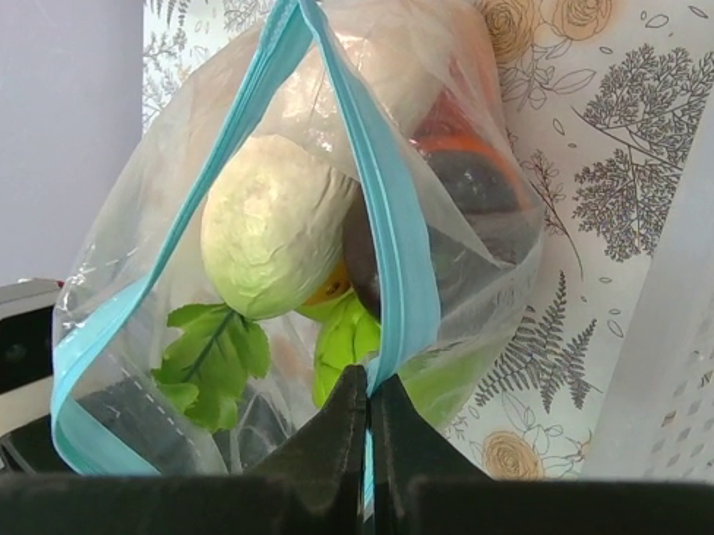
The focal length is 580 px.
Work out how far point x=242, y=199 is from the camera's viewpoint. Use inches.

7.5 inches

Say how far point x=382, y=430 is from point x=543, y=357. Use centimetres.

22.2 centimetres

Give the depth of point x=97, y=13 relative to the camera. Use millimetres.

545 millimetres

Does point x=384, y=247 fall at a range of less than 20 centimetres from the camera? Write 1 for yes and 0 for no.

1

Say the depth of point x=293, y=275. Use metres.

0.191 metres

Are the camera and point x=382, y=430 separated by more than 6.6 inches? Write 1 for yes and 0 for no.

0

